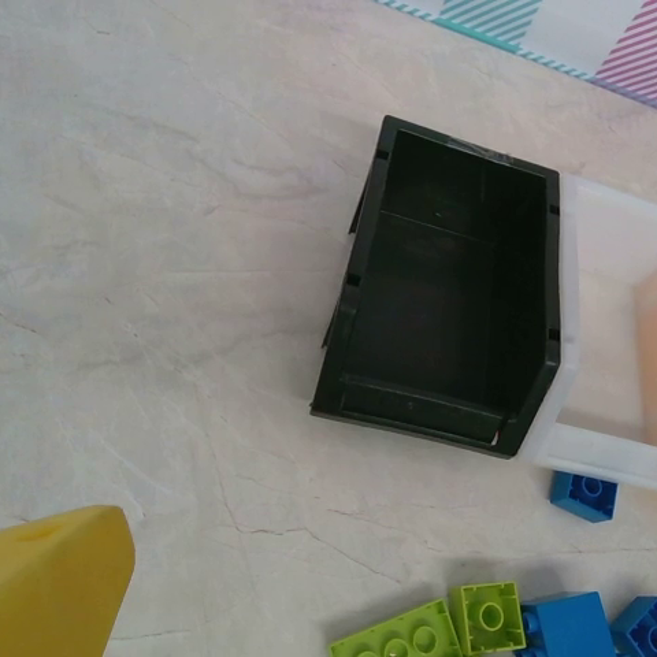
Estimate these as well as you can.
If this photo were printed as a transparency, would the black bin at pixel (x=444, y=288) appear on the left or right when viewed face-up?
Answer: right
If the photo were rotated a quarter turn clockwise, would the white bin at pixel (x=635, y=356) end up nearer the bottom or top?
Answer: bottom
